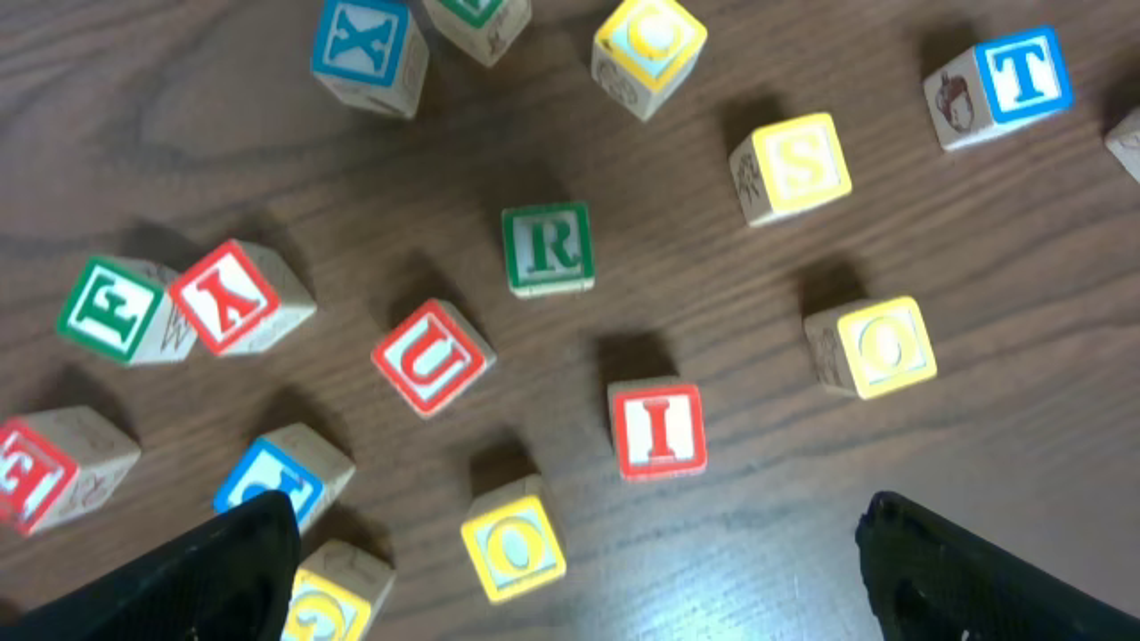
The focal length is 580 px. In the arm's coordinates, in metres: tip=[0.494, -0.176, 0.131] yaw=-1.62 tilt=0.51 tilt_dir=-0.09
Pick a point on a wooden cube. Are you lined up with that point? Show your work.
Wooden cube: pixel (68, 456)
Where the gripper would land: (563, 422)
Error right in the picture ≈ -0.172 m
Error up in the picture ≈ -0.009 m
Picture right, in the arm's axes = (cos(yaw), sin(yaw)) = (cos(-1.62), sin(-1.62)) = (-0.049, -0.999)
Picture up, in the arm's axes = (-sin(yaw), cos(yaw)) = (0.999, -0.049)
Move = error right × picture right + error up × picture up = -0.172 × (-0.049, -0.999) + (-0.009) × (0.999, -0.049) = (-0.001, 0.172) m
Target = tip + move = (0.494, -0.176) + (-0.001, 0.172) = (0.493, -0.004) m
Distance to move = √((-0.001)² + 0.172²) = 0.172 m
Lined up (within 0.02 m)? 0.172 ≥ 0.02, so no
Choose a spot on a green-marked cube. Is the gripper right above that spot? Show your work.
Green-marked cube: pixel (544, 230)
Where the gripper would land: (563, 422)
Error right in the picture ≈ -0.007 m
Error up in the picture ≈ 0.070 m
Picture right, in the arm's axes = (cos(yaw), sin(yaw)) = (cos(-1.62), sin(-1.62)) = (-0.049, -0.999)
Picture up, in the arm's axes = (-sin(yaw), cos(yaw)) = (0.999, -0.049)
Move = error right × picture right + error up × picture up = -0.007 × (-0.049, -0.999) + 0.070 × (0.999, -0.049) = (0.070, 0.004) m
Target = tip + move = (0.494, -0.176) + (0.070, 0.004) = (0.564, -0.172) m
Distance to move = √(0.070² + 0.004²) = 0.070 m
Lined up (within 0.02 m)? 0.070 ≥ 0.02, so no
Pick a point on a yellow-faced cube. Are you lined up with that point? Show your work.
Yellow-faced cube: pixel (786, 162)
Where the gripper would land: (563, 422)
Error right in the picture ≈ 0.076 m
Error up in the picture ≈ 0.095 m
Picture right, in the arm's axes = (cos(yaw), sin(yaw)) = (cos(-1.62), sin(-1.62)) = (-0.049, -0.999)
Picture up, in the arm's axes = (-sin(yaw), cos(yaw)) = (0.999, -0.049)
Move = error right × picture right + error up × picture up = 0.076 × (-0.049, -0.999) + 0.095 × (0.999, -0.049) = (0.091, -0.081) m
Target = tip + move = (0.494, -0.176) + (0.091, -0.081) = (0.585, -0.257) m
Distance to move = √(0.091² + (-0.081)²) = 0.122 m
Lined up (within 0.02 m)? 0.122 ≥ 0.02, so no
